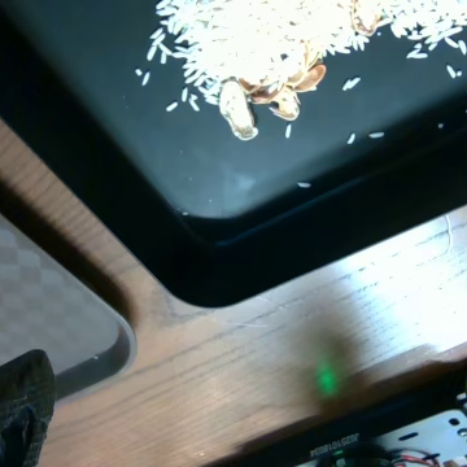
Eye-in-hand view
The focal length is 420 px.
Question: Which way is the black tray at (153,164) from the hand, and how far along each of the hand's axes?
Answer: Left: 5.0 centimetres / up: 1.5 centimetres / forward: 13.2 centimetres.

